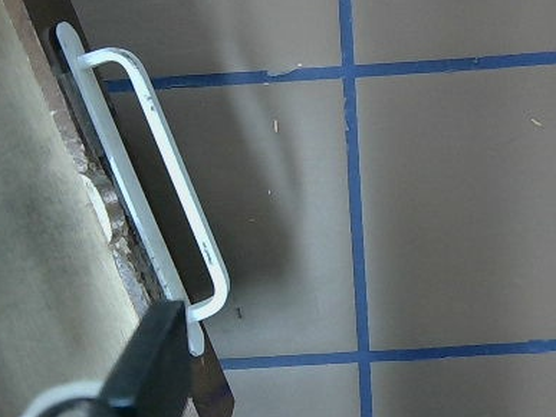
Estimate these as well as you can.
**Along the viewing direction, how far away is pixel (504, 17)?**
19.2 in

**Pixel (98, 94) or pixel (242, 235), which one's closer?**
pixel (98, 94)

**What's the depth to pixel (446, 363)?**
21.8 in

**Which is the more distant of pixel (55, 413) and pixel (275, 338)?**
pixel (275, 338)

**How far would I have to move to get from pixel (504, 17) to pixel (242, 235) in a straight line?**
10.4 in

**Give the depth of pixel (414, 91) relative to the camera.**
19.9 in

